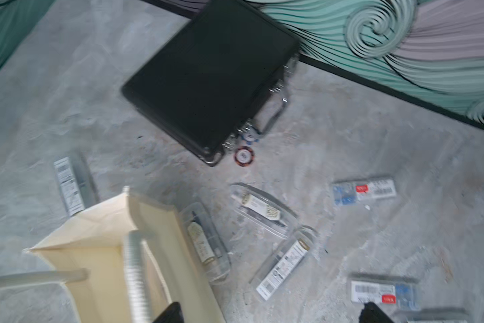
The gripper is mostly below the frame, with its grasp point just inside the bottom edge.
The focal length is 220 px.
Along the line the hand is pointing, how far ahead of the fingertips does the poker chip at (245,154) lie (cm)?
around 36.9 centimetres
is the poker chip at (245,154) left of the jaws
yes
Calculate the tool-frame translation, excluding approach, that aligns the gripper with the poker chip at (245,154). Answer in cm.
4.4 centimetres left, 5.7 centimetres down
